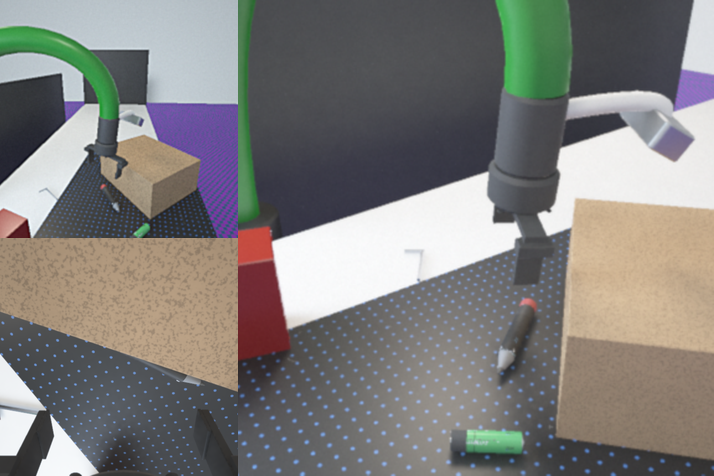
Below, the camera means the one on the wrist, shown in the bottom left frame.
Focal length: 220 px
Question: Now determine: the hex key at (12, 409) or point (59, 467), which is farther from the camera?
[A] the hex key at (12, 409)
[B] point (59, 467)
Answer: B

Question: please estimate depth for point (32, 353)
[A] 0.106 m
[B] 0.216 m
[C] 0.151 m
[D] 0.075 m
Answer: B

Question: Need depth of point (34, 355) from the camera.
[A] 0.216 m
[B] 0.132 m
[C] 0.354 m
Answer: A

Question: Estimate the camera's range to point (94, 357).
[A] 0.396 m
[B] 0.211 m
Answer: B

Question: Based on this photo, what's the distance between point (32, 353) and point (101, 412)?
[A] 0.094 m
[B] 0.479 m
[C] 0.279 m
[D] 0.162 m
Answer: A

Question: I want the one farther from the camera, point (101, 412) or point (52, 342).
[A] point (52, 342)
[B] point (101, 412)
Answer: B

Question: Point (12, 446) — depth?
[A] 0.291 m
[B] 0.437 m
Answer: A

